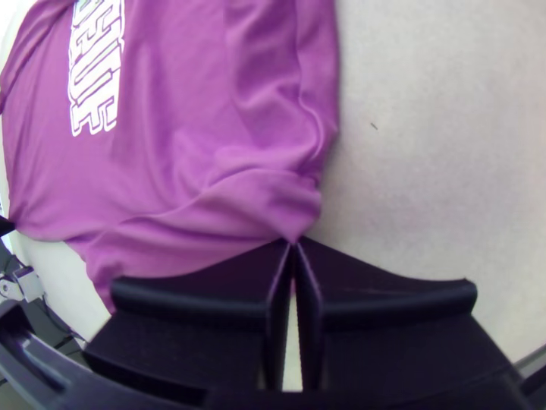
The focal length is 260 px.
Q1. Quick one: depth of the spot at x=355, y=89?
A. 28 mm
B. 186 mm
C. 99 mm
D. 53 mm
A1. C.

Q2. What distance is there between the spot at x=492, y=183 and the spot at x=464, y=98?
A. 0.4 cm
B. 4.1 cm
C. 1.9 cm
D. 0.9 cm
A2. B.

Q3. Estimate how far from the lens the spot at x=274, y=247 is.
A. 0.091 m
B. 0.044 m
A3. A.

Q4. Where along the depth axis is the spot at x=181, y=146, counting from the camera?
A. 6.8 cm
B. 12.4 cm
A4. B.

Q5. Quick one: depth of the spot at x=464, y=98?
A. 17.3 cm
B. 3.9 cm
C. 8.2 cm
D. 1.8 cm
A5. C.

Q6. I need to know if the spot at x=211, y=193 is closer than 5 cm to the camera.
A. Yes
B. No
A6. B.

